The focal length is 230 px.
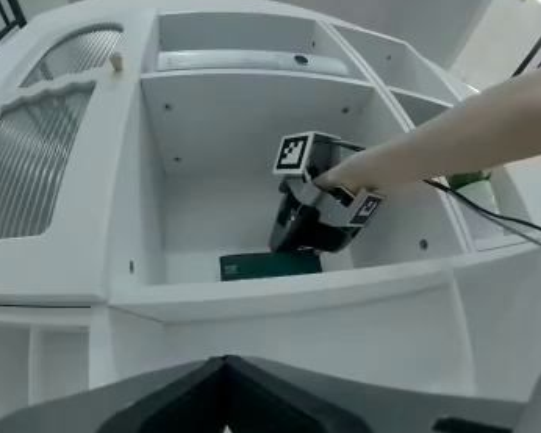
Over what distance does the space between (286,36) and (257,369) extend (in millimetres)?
710

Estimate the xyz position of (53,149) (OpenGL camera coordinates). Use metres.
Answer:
(-0.241, 0.085, -0.197)

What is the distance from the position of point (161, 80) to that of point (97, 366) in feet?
1.210

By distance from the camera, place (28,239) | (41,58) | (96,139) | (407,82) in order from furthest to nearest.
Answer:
(407,82) → (41,58) → (96,139) → (28,239)

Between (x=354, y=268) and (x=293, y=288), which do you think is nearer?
(x=293, y=288)

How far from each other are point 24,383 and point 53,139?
0.419 meters

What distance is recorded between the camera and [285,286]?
0.198 metres

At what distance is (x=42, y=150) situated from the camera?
19.3 centimetres

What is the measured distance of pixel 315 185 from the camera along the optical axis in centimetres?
34.4

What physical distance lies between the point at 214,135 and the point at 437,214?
0.378 m

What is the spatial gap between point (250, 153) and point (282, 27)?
14.29 inches

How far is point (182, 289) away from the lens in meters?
0.175

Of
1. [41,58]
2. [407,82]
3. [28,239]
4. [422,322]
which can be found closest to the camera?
[28,239]

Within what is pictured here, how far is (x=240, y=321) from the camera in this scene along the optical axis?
1.271 feet

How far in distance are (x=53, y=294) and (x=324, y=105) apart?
467 millimetres

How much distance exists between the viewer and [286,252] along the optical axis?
0.386 meters

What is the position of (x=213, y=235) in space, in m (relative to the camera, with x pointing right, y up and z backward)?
(-0.111, -0.037, -0.452)

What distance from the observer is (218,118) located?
1.282 feet

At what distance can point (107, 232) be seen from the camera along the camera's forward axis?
0.167 meters

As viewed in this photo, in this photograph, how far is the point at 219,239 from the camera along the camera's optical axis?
45.0cm

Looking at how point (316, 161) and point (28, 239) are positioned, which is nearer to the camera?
point (28, 239)

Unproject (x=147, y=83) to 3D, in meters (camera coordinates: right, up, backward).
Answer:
(-0.174, 0.205, -0.299)

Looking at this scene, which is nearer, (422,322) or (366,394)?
(366,394)
